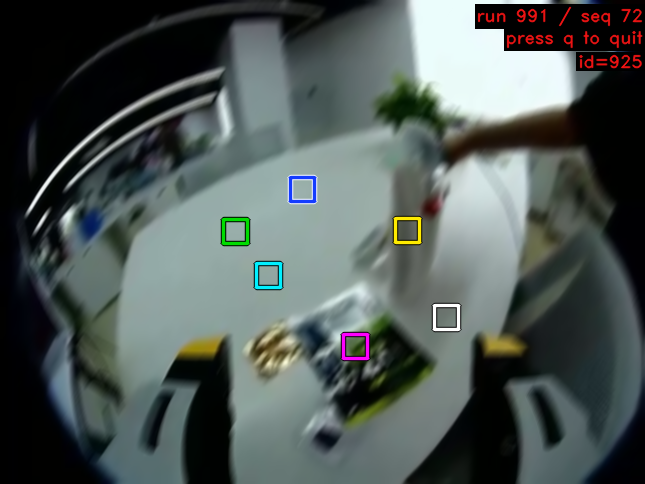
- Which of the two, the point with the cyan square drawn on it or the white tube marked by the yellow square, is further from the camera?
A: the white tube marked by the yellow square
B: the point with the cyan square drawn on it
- B
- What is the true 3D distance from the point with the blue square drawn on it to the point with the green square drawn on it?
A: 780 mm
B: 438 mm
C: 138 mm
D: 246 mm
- D
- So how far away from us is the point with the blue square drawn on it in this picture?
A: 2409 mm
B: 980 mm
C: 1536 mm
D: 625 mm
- D
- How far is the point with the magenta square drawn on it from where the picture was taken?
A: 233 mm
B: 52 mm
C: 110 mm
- A
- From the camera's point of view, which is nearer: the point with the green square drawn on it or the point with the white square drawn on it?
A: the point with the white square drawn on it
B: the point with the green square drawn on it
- A
